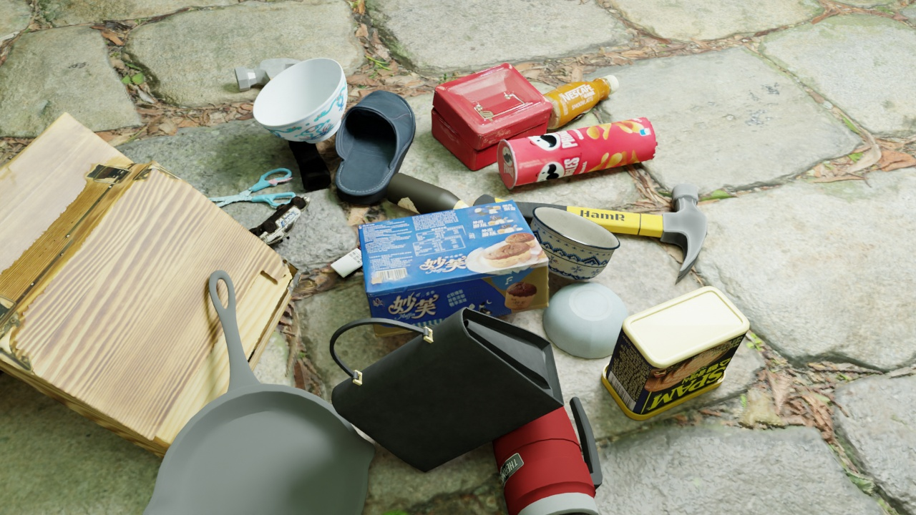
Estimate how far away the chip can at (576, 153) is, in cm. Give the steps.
Opposite edges: (498, 166), (656, 136)
Actual size across the line of sight ≈ 24.1 cm
Size in pixels = √((656 − 498)² + (166 − 136)²) = 161 px
Focal length ≈ 660 px
Depth = focal length × actual size / size in pixels = 660 × 24.1 / 161 = 98.8 cm
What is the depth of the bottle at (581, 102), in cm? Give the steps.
Opposite edges: (549, 118), (618, 85)
Actual size across the line of sight ≈ 12.8 cm
Size in pixels = √((618 − 549)² + (118 − 85)²) = 76 px
Depth = focal length × actual size / size in pixels = 660 × 12.8 / 76 = 111.2 cm
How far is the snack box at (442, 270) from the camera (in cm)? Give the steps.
Opposite edges: (364, 284), (546, 257)
Actual size across the line of sight ≈ 22.1 cm
Size in pixels = √((546 − 364)² + (284 − 257)²) = 184 px
Depth = focal length × actual size / size in pixels = 660 × 22.1 / 184 = 79.3 cm
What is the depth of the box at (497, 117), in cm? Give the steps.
Opposite edges: (438, 140), (532, 85)
Actual size across the line of sight ≈ 17.2 cm
Size in pixels = √((532 − 438)² + (140 − 85)²) = 109 px
Depth = focal length × actual size / size in pixels = 660 × 17.2 / 109 = 104.1 cm
